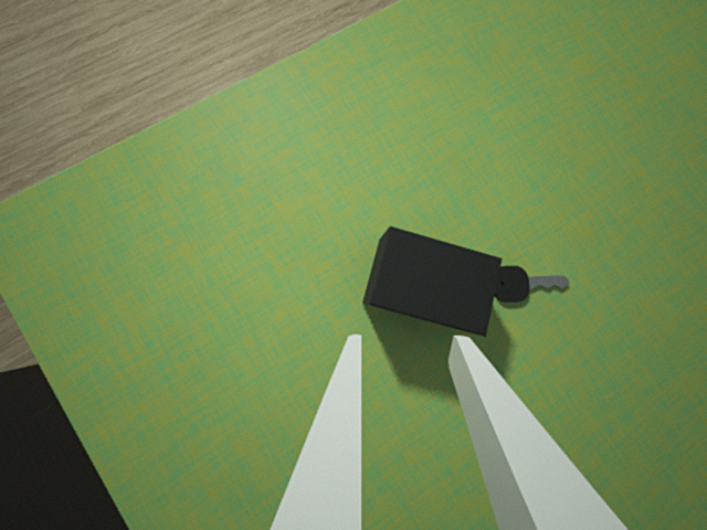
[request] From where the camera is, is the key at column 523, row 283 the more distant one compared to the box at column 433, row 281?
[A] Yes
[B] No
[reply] A
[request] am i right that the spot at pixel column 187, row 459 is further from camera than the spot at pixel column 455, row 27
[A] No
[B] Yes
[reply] A
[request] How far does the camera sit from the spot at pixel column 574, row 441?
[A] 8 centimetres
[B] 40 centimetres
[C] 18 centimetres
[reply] C
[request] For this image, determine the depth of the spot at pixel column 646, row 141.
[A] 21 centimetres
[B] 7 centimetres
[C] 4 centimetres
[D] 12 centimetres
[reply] A
